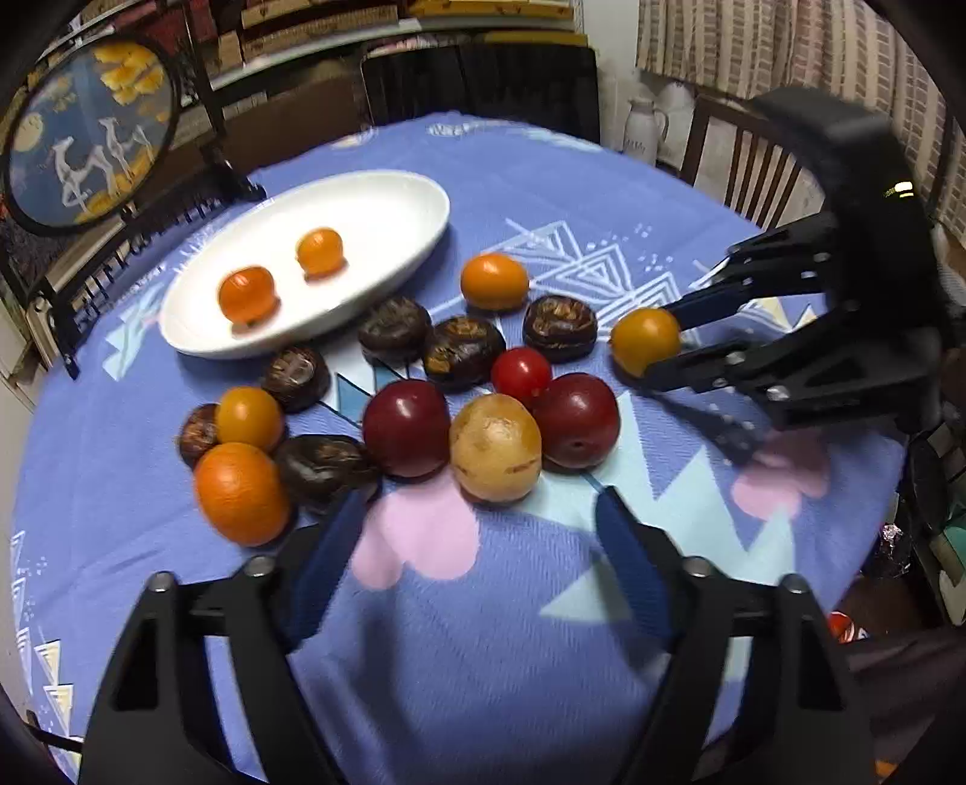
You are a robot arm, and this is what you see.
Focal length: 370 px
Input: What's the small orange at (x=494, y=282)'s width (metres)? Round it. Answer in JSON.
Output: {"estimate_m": 0.04}
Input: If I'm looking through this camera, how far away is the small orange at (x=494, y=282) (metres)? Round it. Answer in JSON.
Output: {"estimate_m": 0.20}
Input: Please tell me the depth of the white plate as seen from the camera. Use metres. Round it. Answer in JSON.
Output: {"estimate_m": 0.30}
